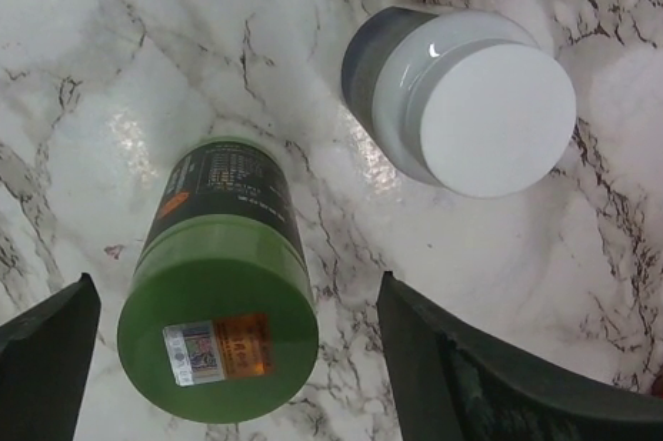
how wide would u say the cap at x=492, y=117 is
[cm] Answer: 3.8
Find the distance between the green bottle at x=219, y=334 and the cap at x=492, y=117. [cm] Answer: 8.4
